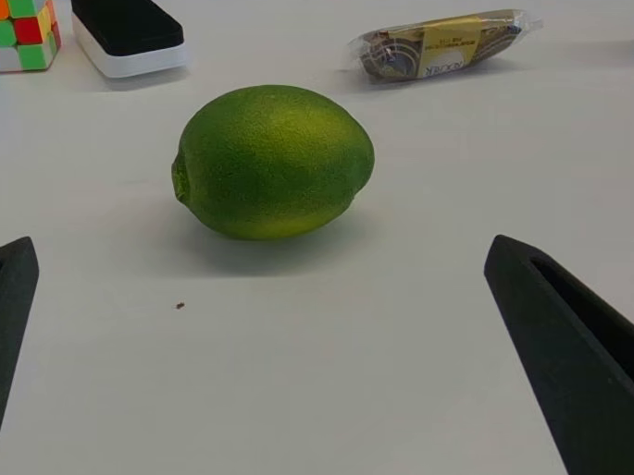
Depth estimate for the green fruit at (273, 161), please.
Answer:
It's 24.0 cm away.
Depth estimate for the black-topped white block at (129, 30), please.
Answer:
It's 41.4 cm away.
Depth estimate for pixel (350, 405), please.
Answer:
It's 20.9 cm away.
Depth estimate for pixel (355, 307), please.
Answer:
It's 24.8 cm away.
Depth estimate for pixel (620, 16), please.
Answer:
It's 55.8 cm away.
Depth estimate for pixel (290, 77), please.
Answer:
It's 43.3 cm away.
